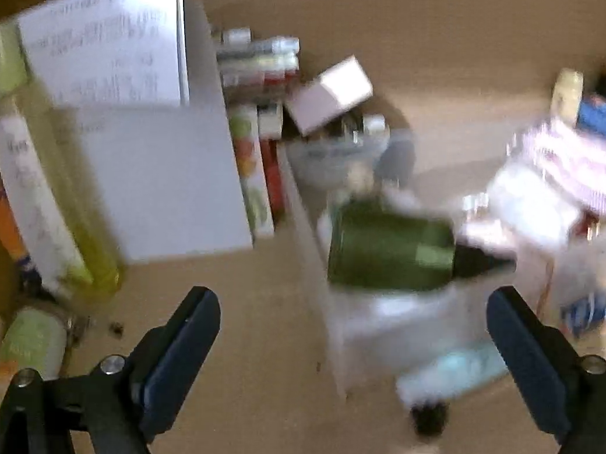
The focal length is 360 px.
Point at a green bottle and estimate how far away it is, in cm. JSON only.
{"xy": [381, 251], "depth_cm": 14.8}
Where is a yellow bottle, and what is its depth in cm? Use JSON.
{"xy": [90, 269], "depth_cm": 21.2}
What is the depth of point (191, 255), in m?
0.28
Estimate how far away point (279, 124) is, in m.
0.27
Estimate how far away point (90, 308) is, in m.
0.21
